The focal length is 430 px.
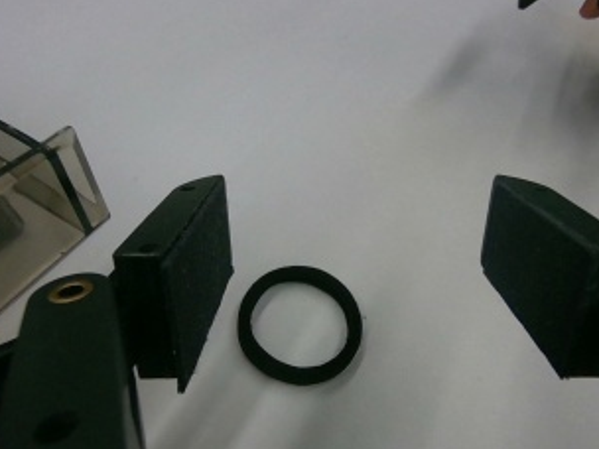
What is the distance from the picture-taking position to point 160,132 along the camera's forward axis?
9.28 inches

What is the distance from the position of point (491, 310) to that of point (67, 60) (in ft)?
0.923

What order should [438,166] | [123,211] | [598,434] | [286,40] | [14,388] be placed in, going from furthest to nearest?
[286,40]
[438,166]
[123,211]
[598,434]
[14,388]

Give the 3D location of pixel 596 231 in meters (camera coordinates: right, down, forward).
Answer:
(0.054, 0.001, 0.074)

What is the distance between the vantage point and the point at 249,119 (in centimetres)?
24.5

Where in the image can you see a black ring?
(300, 323)

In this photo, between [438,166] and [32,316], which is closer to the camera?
[32,316]

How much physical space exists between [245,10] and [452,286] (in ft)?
0.844

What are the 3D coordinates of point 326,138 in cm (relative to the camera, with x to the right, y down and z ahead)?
(1.5, -4.7, 23.7)

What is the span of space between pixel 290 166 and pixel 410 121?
8.1cm

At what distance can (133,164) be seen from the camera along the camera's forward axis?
22.1 centimetres

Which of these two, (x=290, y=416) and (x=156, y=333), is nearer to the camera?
(x=156, y=333)

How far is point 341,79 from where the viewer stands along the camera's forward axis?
0.889 ft

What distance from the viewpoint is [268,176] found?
0.218 metres

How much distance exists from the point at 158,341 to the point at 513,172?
0.688ft

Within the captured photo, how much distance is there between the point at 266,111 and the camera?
9.83 inches

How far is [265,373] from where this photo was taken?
0.154 metres

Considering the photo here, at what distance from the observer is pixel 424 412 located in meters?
0.147
